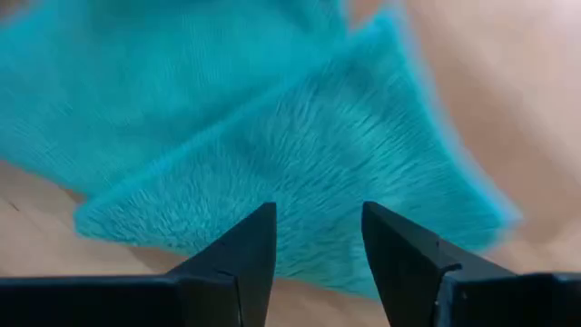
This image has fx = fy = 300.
Operator: Can you tell me how I should move the hand, sideways, vertically and forward or back, to get to the seemingly teal towel at (198, 109)?
Robot: 0.051 m to the left / 0.034 m up / 0.028 m forward.
